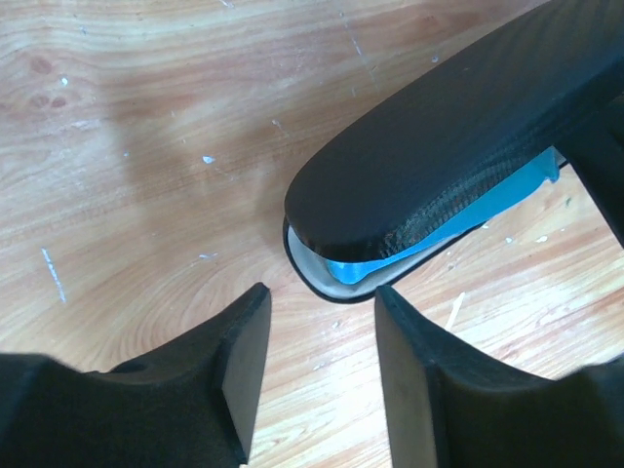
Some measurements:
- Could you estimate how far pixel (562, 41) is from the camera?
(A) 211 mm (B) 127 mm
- (B)
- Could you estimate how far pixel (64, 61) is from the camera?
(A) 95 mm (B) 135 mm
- (B)
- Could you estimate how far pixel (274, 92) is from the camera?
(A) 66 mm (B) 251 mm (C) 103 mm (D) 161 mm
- (D)
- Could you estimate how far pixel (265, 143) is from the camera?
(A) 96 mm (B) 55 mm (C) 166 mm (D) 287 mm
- (C)
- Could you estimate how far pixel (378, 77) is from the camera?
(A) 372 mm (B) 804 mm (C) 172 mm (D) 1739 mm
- (C)
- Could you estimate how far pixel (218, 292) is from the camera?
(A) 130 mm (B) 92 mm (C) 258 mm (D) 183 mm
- (D)
